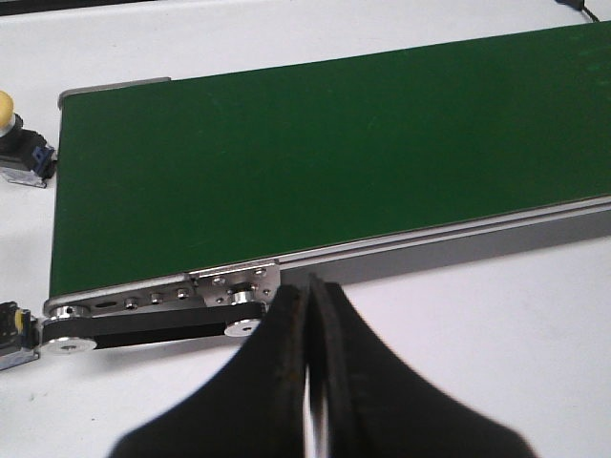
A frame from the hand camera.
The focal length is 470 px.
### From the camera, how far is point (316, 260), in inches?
Approximately 11.2 in.

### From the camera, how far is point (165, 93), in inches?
Approximately 13.1 in.

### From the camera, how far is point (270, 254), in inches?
Approximately 10.8 in.

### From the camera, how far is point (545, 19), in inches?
Approximately 19.1 in.

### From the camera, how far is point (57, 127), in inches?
Approximately 16.0 in.

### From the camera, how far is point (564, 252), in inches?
Approximately 14.0 in.

